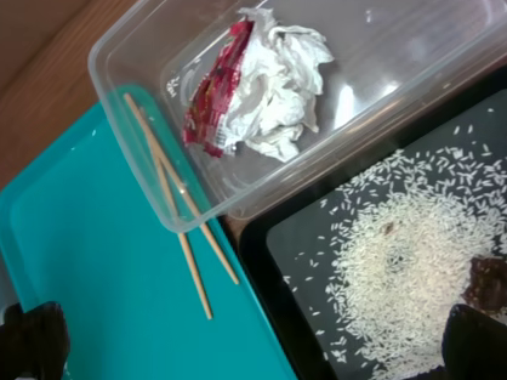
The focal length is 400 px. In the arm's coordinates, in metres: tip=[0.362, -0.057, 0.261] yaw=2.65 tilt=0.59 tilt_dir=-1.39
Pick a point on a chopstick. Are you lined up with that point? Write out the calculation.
Chopstick: at (212, 242)
Spot straight below the gripper: (373, 227)
Offset right in the image ≈ -0.155 m
Offset up in the image ≈ -0.020 m
Image right, in the arm's axes = (cos(yaw), sin(yaw)) = (cos(2.65), sin(2.65)) = (-0.882, 0.472)
Image up, in the arm's axes = (-sin(yaw), cos(yaw)) = (-0.472, -0.882)
Move = offset right * image right + offset up * image up = -0.155 * (-0.882, 0.472) + (-0.020) * (-0.472, -0.882) = (0.146, -0.056) m
Goal = tip + move = (0.362, -0.057) + (0.146, -0.056) = (0.508, -0.113) m
Length of the move = sqrt(0.146^2 + (-0.056)^2) = 0.156 m
Lined up (within 0.02 m)? 0.156 >= 0.02, so no
